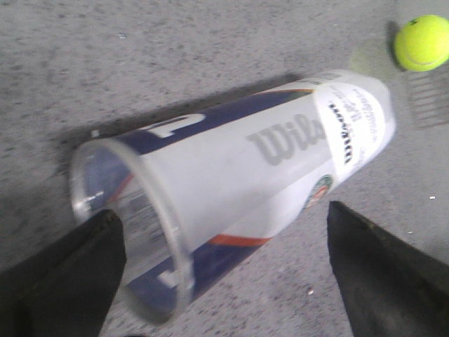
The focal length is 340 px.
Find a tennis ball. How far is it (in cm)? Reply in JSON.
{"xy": [421, 42], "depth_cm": 39.7}
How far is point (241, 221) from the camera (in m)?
0.13
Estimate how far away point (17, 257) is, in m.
0.14
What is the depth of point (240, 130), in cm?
14.2
